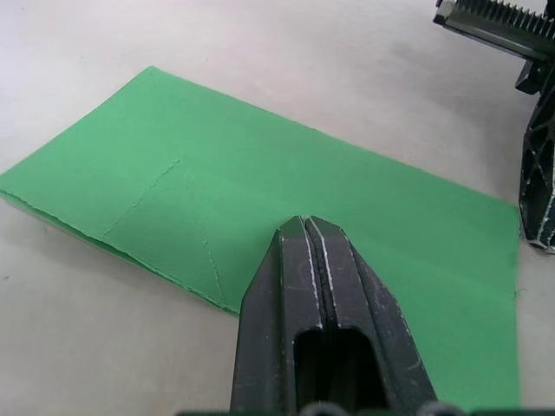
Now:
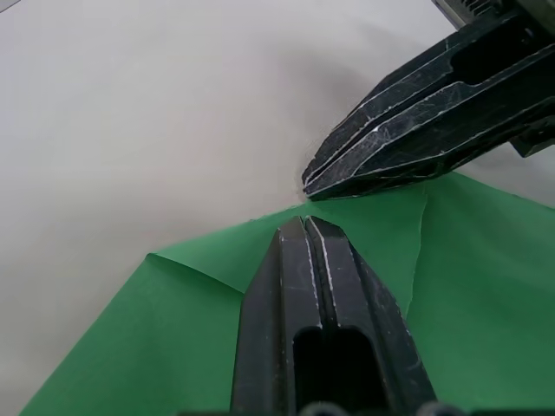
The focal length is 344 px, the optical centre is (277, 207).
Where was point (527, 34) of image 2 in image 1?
out of view
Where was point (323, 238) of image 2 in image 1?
on the gripper
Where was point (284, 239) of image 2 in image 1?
on the gripper
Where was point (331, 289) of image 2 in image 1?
on the gripper
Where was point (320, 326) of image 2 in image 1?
on the gripper
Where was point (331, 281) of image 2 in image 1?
on the gripper
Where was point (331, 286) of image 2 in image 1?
on the gripper
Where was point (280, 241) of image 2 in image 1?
on the gripper
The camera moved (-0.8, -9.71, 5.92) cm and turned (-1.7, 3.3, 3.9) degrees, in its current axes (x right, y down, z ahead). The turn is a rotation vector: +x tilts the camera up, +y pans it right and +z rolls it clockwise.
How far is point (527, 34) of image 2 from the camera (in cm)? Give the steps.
Match in image 1: out of view, so can't triangulate
Depth by eye ≈ 8.7 cm
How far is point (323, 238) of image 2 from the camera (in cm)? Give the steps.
Match in image 1: it moves with the camera, so can't triangulate
Depth by eye ≈ 7.7 cm
